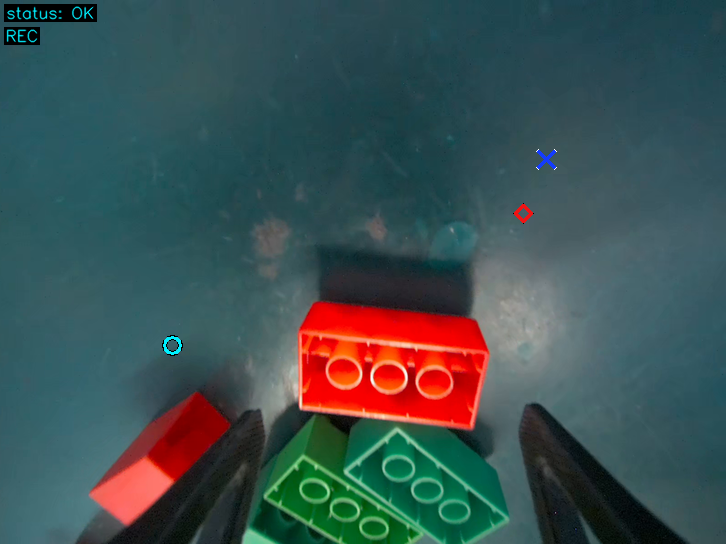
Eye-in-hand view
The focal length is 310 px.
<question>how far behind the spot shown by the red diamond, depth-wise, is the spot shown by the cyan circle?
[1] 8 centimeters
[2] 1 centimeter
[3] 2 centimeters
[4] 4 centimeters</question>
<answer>4</answer>
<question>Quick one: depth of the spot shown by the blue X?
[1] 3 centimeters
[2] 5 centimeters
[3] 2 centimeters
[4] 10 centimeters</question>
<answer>4</answer>
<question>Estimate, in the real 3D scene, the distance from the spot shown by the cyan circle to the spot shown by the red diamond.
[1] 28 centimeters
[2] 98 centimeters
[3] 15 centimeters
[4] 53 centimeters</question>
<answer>3</answer>
